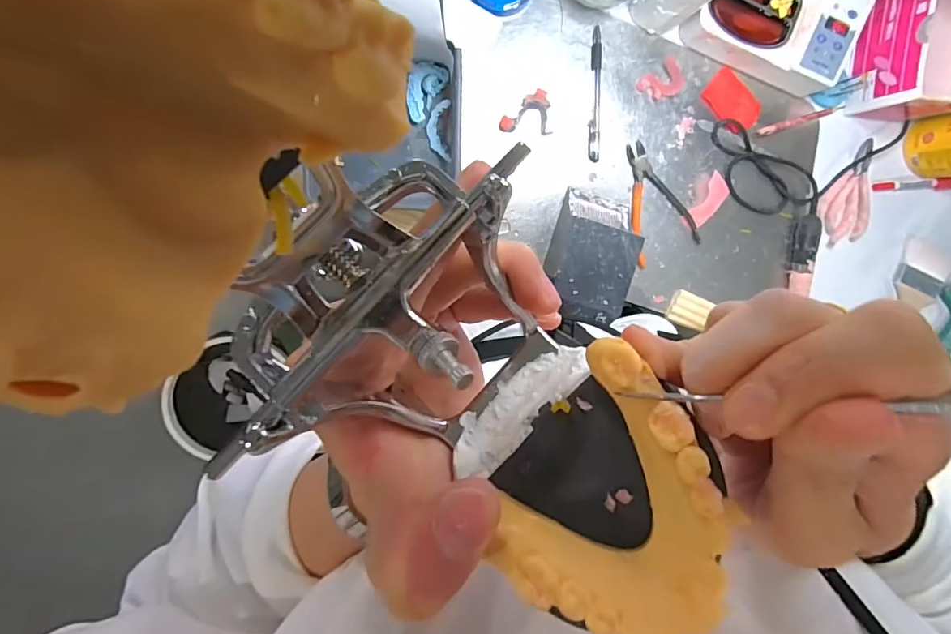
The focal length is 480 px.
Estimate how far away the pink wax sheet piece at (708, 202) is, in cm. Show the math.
Edges: (689, 213), (724, 179)
Physical size ≈ 6.2 cm
Size in pixels = √((724 − 689)² + (213 − 179)²) = 49 px
Depth = focal length × physical size / size in pixels = 480 × 6.2 / 49 = 60.7 cm
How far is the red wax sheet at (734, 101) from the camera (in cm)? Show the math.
Edges: (711, 78), (754, 125)
Physical size ≈ 8.1 cm
Size in pixels = √((754 − 711)² + (125 − 78)²) = 64 px
Depth = focal length × physical size / size in pixels = 480 × 8.1 / 64 = 60.8 cm
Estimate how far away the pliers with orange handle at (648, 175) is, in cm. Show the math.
Edges: (629, 144), (697, 244)
Physical size ≈ 15.2 cm
Size in pixels = √((697 − 629)² + (244 − 144)²) = 121 px
Depth = focal length × physical size / size in pixels = 480 × 15.2 / 121 = 60.3 cm
